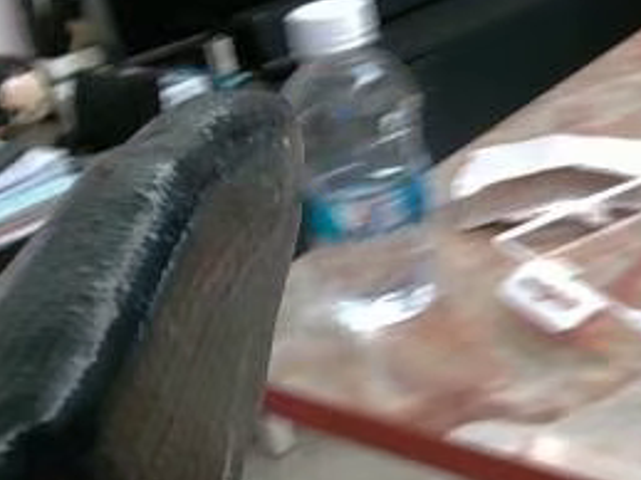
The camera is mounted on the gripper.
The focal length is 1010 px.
depth from camera for the bottle at (357,171)
[meters]
0.389

Depth reading at pixel (248,419) (meters)?
0.088

What's the distance between pixel (248,419) and the bottle at (357,171) (meters)?
0.305

What's the distance from my viewpoint to pixel (387,377) (meters)?
0.384

If you stretched a string from pixel (30,134) straight to pixel (461,379), how long would it be (meters)?
1.088

